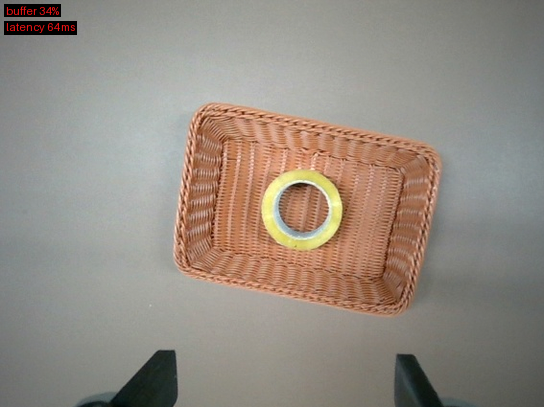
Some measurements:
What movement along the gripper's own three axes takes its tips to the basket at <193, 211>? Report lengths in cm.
Shift 15.8 cm to the left, 6.2 cm up and 37.7 cm forward.
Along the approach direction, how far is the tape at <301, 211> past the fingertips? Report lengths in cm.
41.2 cm forward.
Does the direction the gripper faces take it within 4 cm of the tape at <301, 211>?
No
